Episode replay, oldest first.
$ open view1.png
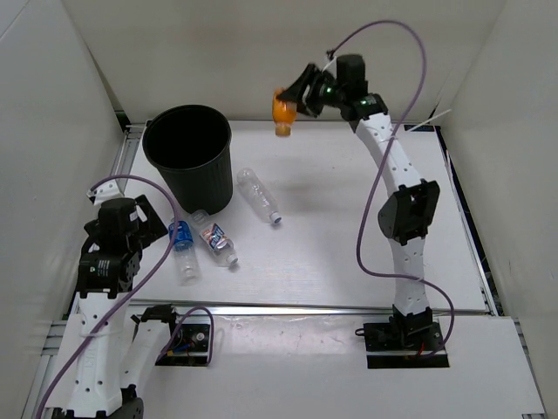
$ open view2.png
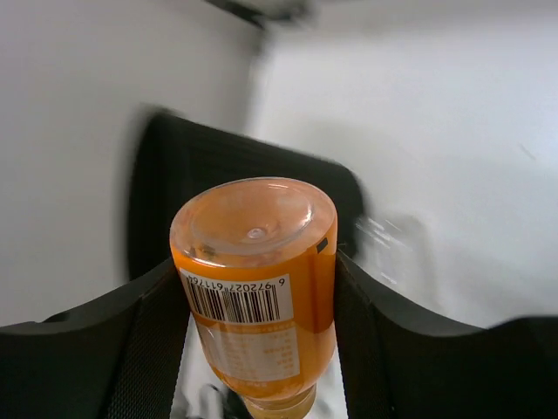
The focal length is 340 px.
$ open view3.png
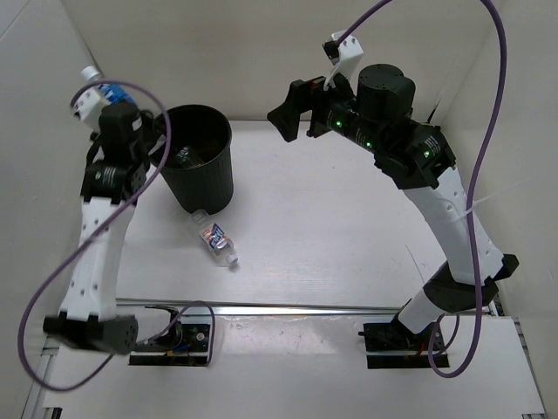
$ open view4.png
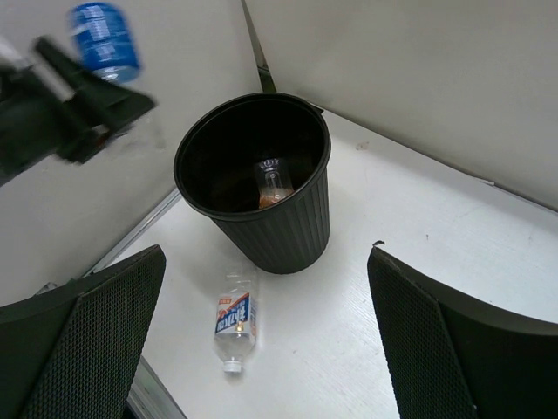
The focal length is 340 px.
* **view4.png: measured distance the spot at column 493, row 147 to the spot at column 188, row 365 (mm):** 694
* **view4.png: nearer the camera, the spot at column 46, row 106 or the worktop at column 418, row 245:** spot at column 46, row 106
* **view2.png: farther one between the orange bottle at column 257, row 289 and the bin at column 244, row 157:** bin
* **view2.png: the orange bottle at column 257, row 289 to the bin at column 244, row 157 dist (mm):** 258
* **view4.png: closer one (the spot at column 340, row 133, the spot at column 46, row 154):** spot at column 46, row 154
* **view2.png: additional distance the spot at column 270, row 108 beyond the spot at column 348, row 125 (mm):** 168
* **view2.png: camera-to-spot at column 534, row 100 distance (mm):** 317
